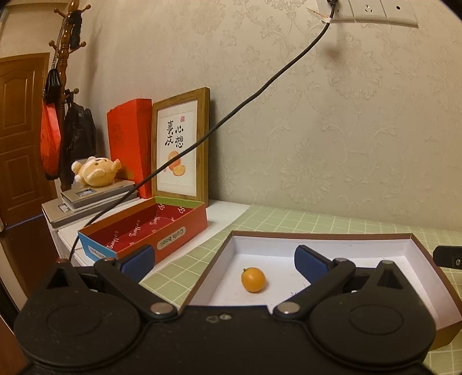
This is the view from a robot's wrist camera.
which is longer irl, the plush toy or the round orange fruit at pixel 252,277 -> plush toy
Toward which side of the frame must the red carton at pixel 129,121 be moved to get to the round orange fruit at pixel 252,277? Say left or right. -> right
Looking through the camera, how would the plush toy at pixel 98,172 have to move, left/right, up/down and forward/back, to end up at the round orange fruit at pixel 252,277? (in millimetres) Roughly is fine. Positive means left and down and forward. -> -495, +191, -402
The box at pixel 114,233 stays put; if you carried the round orange fruit at pixel 252,277 there, would you move it right or left across the image? -> left
Up or down: where is the box at pixel 114,233 in the image relative to the red carton at pixel 129,121? -> down
If a person carried the box at pixel 114,233 to the plush toy, would they be moving it farther from the camera or closer to the camera? -> farther
